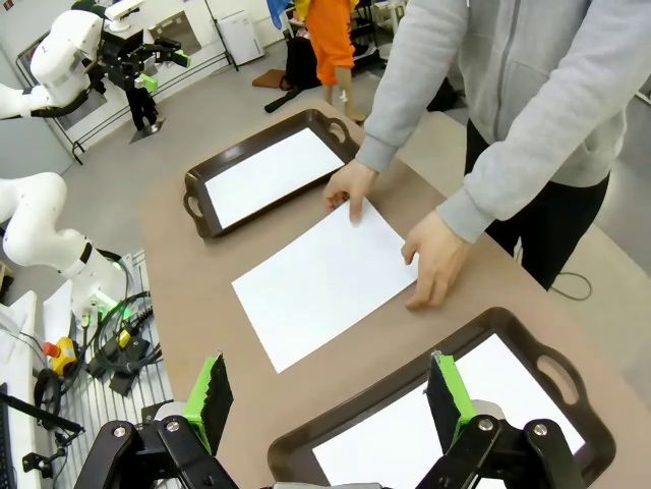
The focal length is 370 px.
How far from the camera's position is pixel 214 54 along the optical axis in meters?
3.878

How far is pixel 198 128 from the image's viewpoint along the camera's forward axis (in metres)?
3.123

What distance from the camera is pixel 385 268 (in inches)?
23.79

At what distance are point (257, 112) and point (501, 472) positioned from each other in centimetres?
326.7

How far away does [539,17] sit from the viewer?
0.373 m

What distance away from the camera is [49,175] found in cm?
69.5

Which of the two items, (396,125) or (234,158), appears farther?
(234,158)

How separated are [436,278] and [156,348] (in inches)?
24.84

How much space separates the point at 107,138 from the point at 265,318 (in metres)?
4.372

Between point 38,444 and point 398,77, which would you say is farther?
point 38,444

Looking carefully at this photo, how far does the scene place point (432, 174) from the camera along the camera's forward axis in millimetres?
1976

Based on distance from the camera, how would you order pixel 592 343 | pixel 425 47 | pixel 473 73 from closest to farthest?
pixel 592 343, pixel 425 47, pixel 473 73

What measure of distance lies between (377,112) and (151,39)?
4.182 meters

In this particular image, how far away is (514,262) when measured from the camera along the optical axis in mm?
546

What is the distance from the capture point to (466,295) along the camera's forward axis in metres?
0.535

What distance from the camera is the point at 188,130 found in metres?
3.160

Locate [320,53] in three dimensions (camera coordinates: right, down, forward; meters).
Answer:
(-0.036, -1.248, 2.045)

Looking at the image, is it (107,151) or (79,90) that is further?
(107,151)

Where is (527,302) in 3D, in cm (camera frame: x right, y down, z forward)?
(30.5, 7.1, 49.9)

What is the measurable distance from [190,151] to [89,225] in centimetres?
109.8

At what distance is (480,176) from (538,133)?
0.095m

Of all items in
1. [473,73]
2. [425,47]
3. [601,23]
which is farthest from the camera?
[473,73]

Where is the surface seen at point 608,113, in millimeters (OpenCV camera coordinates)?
(354, -178, 338)
